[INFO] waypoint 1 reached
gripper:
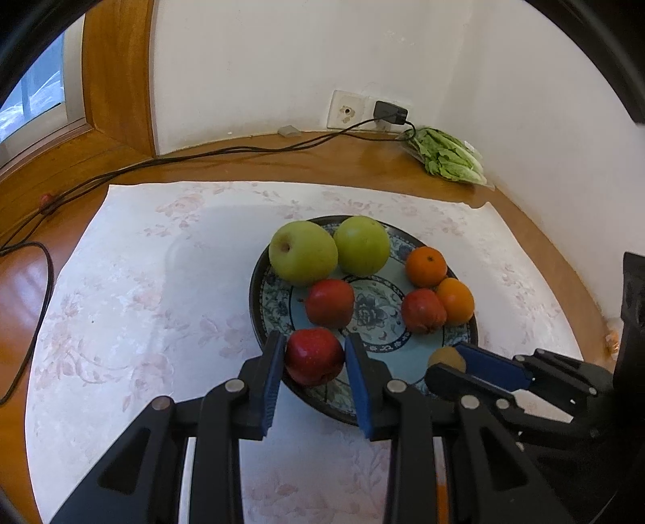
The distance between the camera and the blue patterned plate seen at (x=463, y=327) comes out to 16.9 cm.
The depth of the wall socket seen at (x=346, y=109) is 42.9 cm.
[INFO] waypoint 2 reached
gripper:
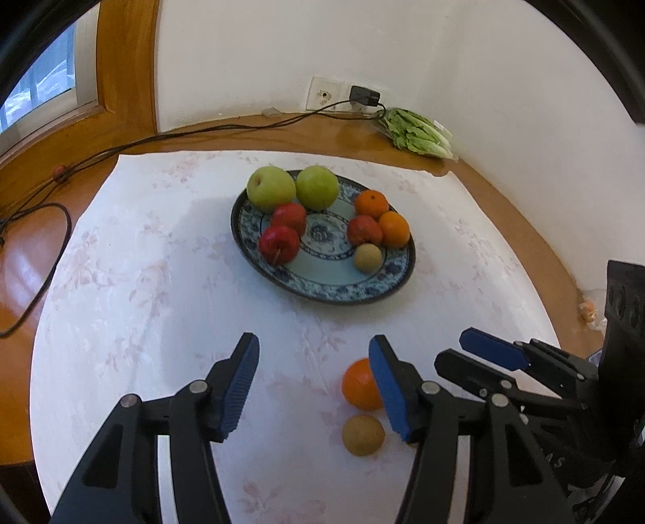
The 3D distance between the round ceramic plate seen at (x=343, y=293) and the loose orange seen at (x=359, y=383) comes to 7.6 cm.
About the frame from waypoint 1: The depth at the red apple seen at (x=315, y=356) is 11.1 cm.
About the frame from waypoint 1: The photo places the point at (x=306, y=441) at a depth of 11.5 cm.
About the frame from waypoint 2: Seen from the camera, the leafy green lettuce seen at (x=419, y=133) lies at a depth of 45.2 cm.
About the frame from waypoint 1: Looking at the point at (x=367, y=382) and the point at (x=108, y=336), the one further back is the point at (x=108, y=336).
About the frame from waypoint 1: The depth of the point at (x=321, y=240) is 15.1 cm.
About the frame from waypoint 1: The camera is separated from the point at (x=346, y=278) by 19.1 cm.
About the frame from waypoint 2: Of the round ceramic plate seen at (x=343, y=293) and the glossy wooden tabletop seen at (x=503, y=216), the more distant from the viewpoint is the glossy wooden tabletop.
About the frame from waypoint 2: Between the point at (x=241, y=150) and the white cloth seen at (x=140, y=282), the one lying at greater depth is the point at (x=241, y=150).
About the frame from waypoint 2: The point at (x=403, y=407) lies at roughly 7.0 cm from the camera.
